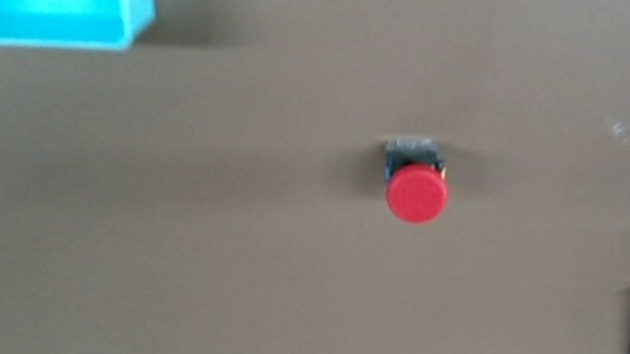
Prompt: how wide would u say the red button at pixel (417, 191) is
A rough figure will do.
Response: I'd put it at 38 millimetres.

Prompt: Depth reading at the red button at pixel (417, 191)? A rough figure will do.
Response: About 404 millimetres.

